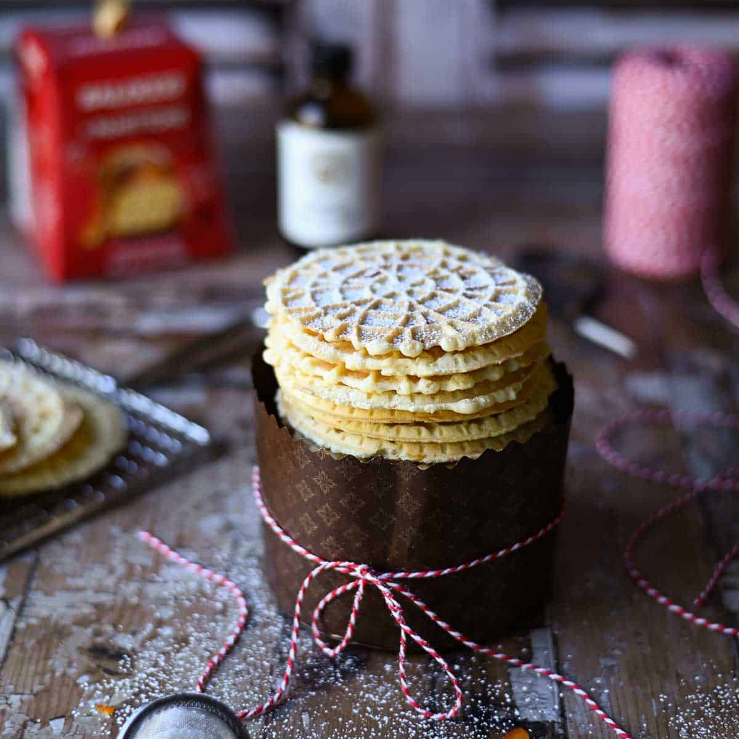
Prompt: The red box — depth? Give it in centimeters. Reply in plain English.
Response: The red box sits 96.9 cm from the camera.

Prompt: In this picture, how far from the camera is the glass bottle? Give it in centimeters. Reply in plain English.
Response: From the look of it, the glass bottle is 96.1 cm from the camera.

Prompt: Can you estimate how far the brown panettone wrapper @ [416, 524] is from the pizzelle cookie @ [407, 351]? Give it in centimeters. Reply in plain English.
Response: The actual distance between the pizzelle cookie @ [407, 351] and the brown panettone wrapper @ [416, 524] is close to 7.7 cm.

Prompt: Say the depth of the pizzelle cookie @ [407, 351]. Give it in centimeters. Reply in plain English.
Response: From the lens, the pizzelle cookie @ [407, 351] is about 64.8 cm away.

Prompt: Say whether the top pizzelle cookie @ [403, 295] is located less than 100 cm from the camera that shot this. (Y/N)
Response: Y

